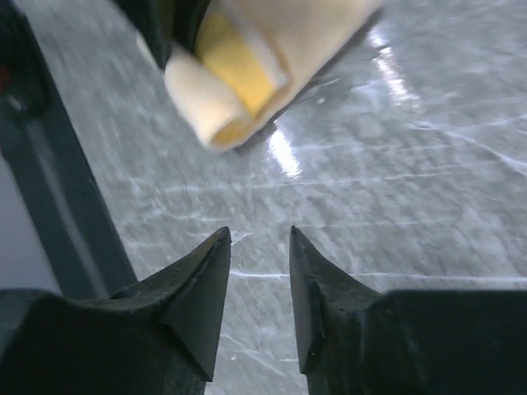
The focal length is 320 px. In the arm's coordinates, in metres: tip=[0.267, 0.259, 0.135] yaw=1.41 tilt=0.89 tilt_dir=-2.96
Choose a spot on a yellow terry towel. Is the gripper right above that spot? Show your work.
Yellow terry towel: pixel (260, 48)
Where the gripper would land: (324, 210)
Gap right in the image ≈ -0.047 m
Gap up in the image ≈ 0.128 m
Image right, in the arm's axes = (cos(yaw), sin(yaw)) = (cos(1.41), sin(1.41)) = (0.160, 0.987)
Image up, in the arm's axes = (-sin(yaw), cos(yaw)) = (-0.987, 0.160)
Move = gap right × image right + gap up × image up = -0.047 × (0.160, 0.987) + 0.128 × (-0.987, 0.160) = (-0.134, -0.026) m
New position = tip + move = (0.267, 0.259) + (-0.134, -0.026) = (0.133, 0.233) m
Distance to move = √((-0.134)² + (-0.026)²) = 0.136 m
Lined up (within 0.02 m)? 0.136 ≥ 0.02, so no
